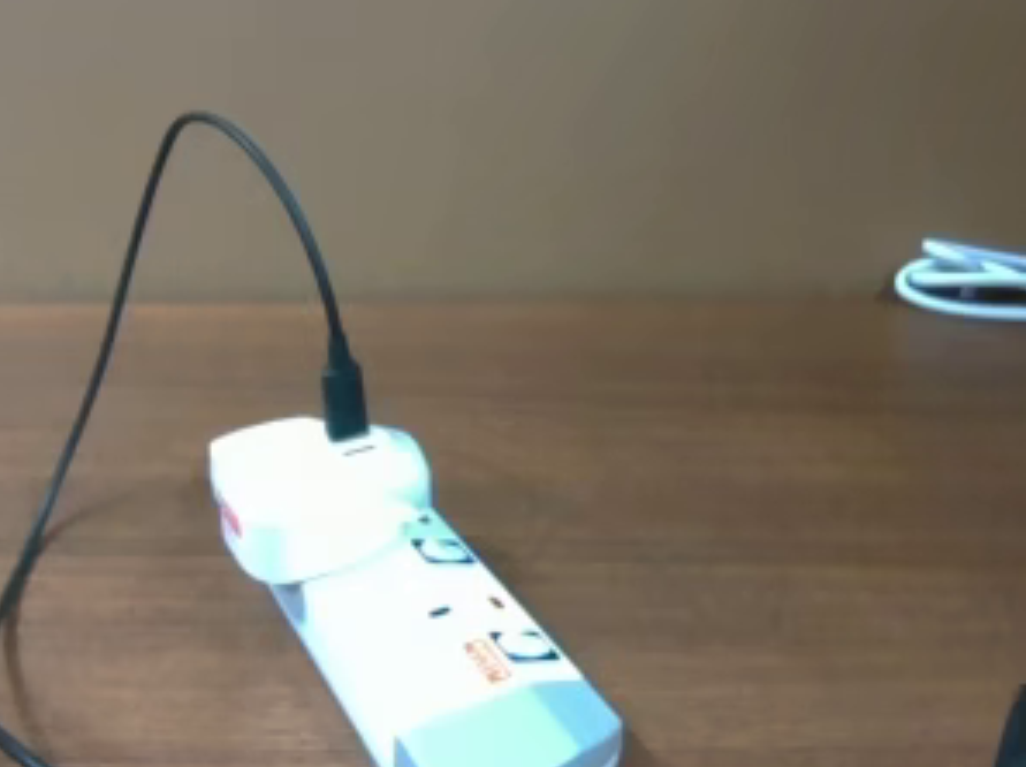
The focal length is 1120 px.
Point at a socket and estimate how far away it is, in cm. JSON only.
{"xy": [416, 633], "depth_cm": 35.0}
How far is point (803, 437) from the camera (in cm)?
51.9
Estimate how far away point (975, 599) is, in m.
0.415
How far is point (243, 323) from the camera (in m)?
0.621
